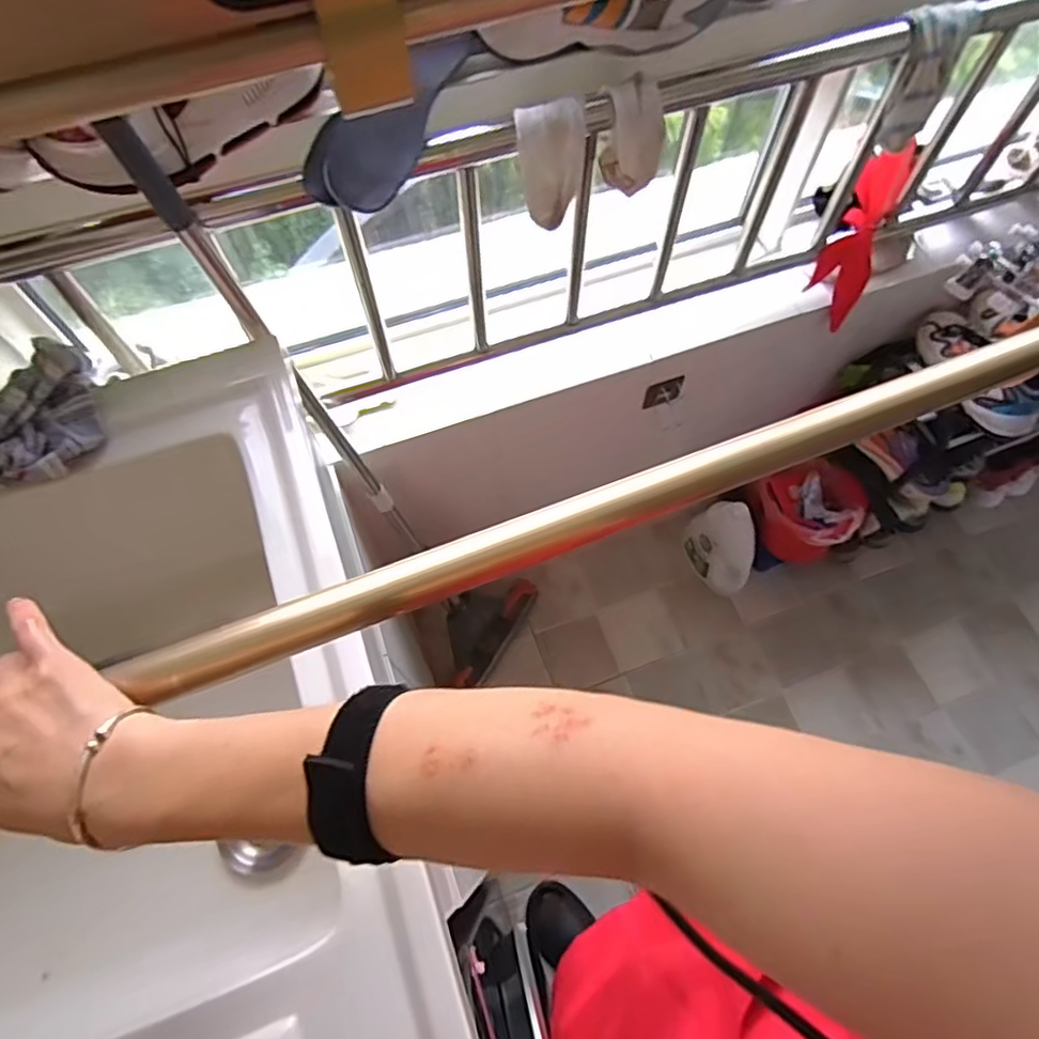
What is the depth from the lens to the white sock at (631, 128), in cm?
68.3
